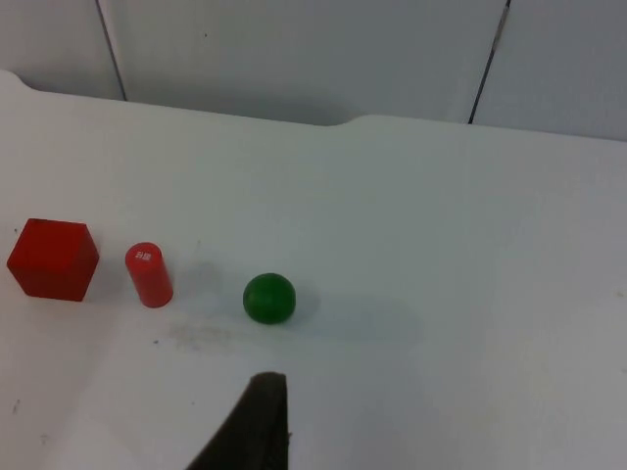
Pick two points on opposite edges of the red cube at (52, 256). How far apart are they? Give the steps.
Physical span ~ 6.6 cm
Edges: (48, 297), (57, 221)
Span in the image = sqrt((57 - 48)**2 + (297 - 221)**2) = 77 px
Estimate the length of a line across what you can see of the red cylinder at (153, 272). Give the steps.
Physical span ~ 2.8 cm
Edges: (132, 280), (166, 269)
Span in the image = sqrt((166 - 132)**2 + (280 - 269)**2) = 36 px
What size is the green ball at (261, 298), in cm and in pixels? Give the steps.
Physical span ~ 4.3 cm
Edges: (243, 298), (295, 298)
Span in the image = 295 - 243 = 52 px
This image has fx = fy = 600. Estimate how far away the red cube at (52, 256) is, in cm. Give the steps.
Depth = focal length * physical span / span in the image = 600 * 6.6 / 77 = 51.4 cm
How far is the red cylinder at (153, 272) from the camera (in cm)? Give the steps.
Depth = focal length * physical span / span in the image = 600 * 2.8 / 36 = 46.7 cm
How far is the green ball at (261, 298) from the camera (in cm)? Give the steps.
Depth = focal length * physical span / span in the image = 600 * 4.3 / 52 = 49.6 cm
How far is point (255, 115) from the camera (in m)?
0.706
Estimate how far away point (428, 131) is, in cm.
66.5
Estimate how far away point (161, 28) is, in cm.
62.4
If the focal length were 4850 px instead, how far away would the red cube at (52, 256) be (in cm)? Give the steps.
Depth = focal length * physical span / span in the image = 4850 * 6.6 / 77 = 415.7 cm
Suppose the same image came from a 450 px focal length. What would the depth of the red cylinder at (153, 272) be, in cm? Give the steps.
Depth = focal length * physical span / span in the image = 450 * 2.8 / 36 = 35.0 cm
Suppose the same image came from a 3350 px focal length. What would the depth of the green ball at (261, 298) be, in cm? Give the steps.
Depth = focal length * physical span / span in the image = 3350 * 4.3 / 52 = 277.0 cm
